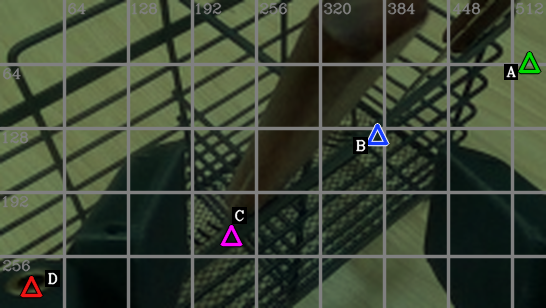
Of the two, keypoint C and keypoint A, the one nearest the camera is keypoint C.
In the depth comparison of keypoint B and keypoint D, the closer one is keypoint D.
